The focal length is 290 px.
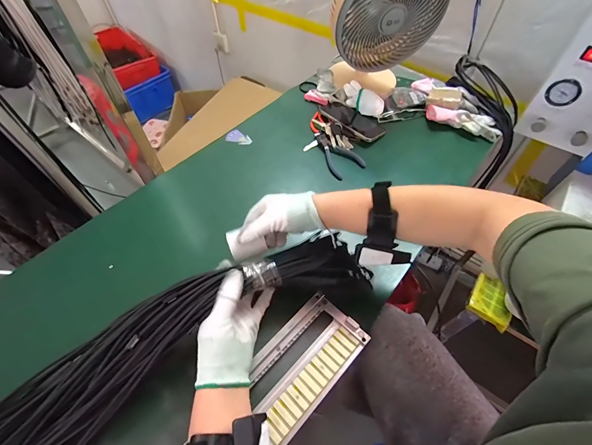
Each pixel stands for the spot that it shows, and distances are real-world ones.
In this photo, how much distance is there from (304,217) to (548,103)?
63.5cm

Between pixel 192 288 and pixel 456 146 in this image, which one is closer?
pixel 192 288

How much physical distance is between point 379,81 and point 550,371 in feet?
2.351

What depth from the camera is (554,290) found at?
234 millimetres

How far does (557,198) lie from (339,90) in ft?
2.073

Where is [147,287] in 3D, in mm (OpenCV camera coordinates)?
(-313, 137, 617)

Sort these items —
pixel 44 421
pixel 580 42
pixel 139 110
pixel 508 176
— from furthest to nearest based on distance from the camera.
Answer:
pixel 139 110 → pixel 508 176 → pixel 580 42 → pixel 44 421

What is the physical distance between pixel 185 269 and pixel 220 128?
101.0 centimetres

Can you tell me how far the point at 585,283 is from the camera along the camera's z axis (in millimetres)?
218

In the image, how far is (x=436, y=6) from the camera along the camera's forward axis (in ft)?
1.885

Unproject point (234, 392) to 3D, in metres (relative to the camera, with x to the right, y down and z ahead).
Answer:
(-0.070, 0.191, 0.331)

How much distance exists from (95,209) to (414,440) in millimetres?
950

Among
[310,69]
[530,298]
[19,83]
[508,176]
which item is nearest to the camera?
[530,298]

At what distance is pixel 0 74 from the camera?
631 millimetres

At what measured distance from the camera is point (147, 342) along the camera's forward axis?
0.353m

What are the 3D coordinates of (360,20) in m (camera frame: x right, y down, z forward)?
(0.125, -0.388, 0.565)

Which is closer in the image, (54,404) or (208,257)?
(54,404)

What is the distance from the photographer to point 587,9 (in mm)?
628

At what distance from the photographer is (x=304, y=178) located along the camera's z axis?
2.169 ft

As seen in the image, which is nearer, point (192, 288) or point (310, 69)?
point (192, 288)

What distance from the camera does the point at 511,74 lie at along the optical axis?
2.673 feet

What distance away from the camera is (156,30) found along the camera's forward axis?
169.8 cm

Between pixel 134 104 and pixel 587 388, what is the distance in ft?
6.946
